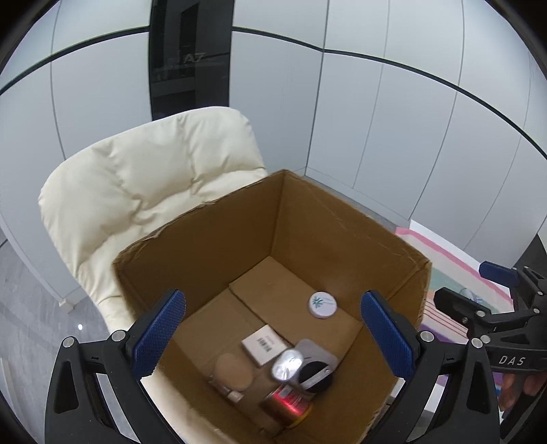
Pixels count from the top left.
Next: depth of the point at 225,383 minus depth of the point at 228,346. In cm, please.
Something like -6.3 centimetres.
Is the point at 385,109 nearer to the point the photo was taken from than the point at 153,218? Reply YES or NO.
NO
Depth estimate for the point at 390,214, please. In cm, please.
The depth is 129.3 centimetres.
